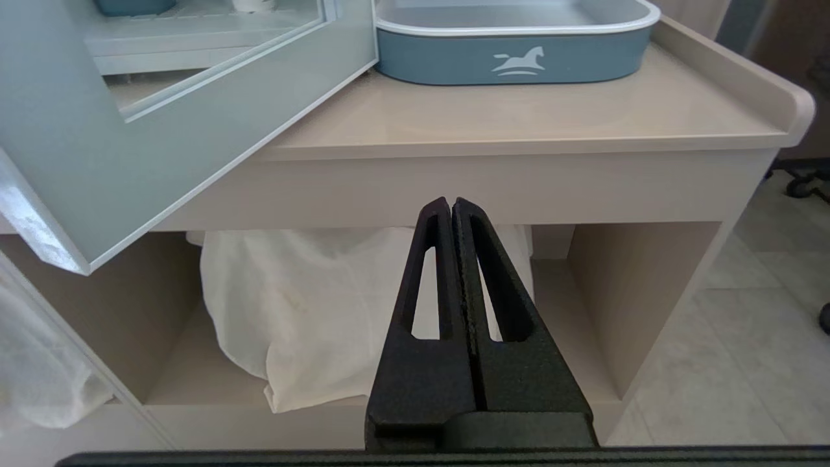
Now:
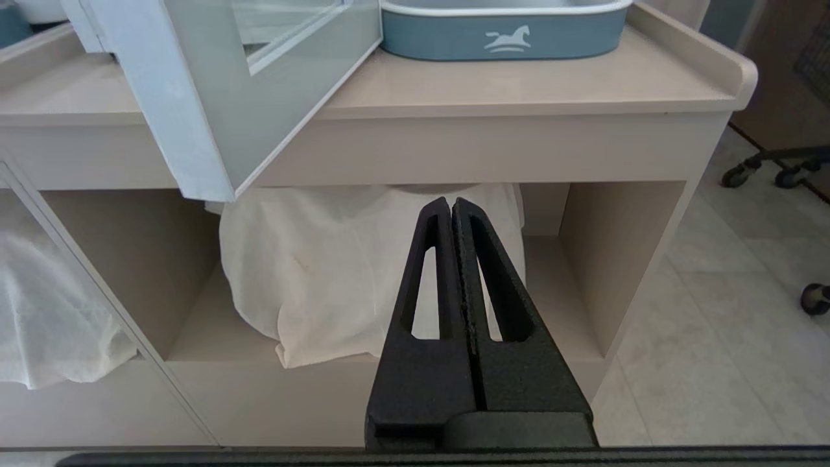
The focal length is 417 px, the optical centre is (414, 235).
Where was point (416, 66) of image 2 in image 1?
[415, 92]
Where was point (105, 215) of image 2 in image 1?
hidden
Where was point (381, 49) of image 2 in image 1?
[376, 71]
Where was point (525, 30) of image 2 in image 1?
[539, 51]
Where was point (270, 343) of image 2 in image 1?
[258, 384]
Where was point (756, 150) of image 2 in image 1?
hidden
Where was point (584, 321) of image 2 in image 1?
[598, 356]
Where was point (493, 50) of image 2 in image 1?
[502, 74]
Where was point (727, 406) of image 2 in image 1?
[746, 436]
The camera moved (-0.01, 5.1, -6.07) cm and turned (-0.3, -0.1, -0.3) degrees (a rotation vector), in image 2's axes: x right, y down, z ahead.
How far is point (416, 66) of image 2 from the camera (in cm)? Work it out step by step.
In image 1: (415, 92)
Lens distortion: small
With the camera's turn undone = (415, 92) rotated by (0.3, 0.1, 0.3) degrees = (416, 90)
Disparity in y = 90 − 66 = 24 px
Pixels from centre = 90 − 235 = -145 px
Depth = (focal length × move down − pixels from centre × move ahead) / disparity = (417 × 5.1 − (-145) × (-6.07)) / 24 = (2126.7 − 880.15) / 24 = 1246.55 / 24 = 51.9 cm
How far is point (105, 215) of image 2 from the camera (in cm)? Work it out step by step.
In image 1: hidden, so can't triangulate
Estimated depth ≈ 63.6 cm
